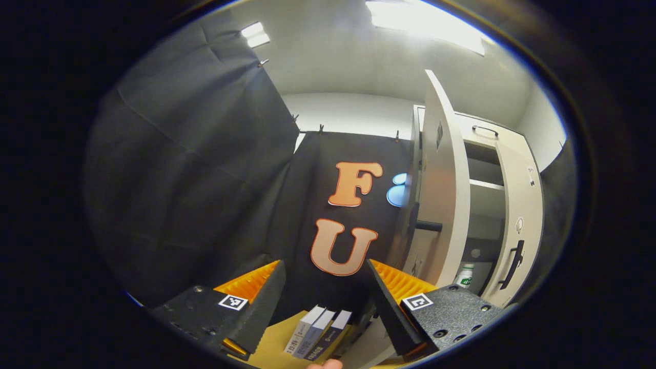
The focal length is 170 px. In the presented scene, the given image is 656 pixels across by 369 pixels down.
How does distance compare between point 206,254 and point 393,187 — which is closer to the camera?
point 206,254

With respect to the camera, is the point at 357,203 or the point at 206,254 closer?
the point at 206,254

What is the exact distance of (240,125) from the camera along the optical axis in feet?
1.77

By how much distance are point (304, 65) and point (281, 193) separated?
1769 millimetres

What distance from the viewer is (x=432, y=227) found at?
152 mm

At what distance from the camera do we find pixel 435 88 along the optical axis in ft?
0.60

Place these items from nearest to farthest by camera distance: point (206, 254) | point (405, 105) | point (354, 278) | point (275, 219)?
1. point (206, 254)
2. point (354, 278)
3. point (275, 219)
4. point (405, 105)

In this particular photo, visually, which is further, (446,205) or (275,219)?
(275,219)

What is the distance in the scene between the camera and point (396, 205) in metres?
0.76

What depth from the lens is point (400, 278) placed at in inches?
3.91

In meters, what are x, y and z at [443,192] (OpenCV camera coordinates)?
(0.137, 0.008, 0.158)

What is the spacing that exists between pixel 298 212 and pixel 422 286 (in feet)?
2.85

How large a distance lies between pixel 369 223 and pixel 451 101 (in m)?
1.67

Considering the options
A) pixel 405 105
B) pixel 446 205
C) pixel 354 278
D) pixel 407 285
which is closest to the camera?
pixel 407 285

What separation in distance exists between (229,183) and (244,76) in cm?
50.4

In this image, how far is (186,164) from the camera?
346 millimetres

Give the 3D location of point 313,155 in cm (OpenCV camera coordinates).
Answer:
(-8.6, -24.5, 108.2)

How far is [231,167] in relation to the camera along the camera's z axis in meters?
0.54

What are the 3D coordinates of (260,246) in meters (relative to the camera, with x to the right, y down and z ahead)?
(-0.336, 0.339, 0.730)

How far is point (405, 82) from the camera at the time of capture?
133.6cm

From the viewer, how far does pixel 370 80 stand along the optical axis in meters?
1.48

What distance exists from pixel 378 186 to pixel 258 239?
697mm

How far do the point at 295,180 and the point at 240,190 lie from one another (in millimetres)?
413
